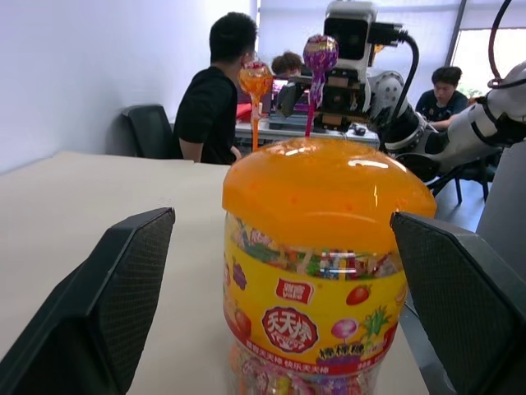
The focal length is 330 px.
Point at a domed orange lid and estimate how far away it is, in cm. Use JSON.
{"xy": [294, 201], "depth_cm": 16.7}
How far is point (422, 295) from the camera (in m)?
0.082
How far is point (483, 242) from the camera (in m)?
0.071
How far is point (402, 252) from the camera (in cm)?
9.8
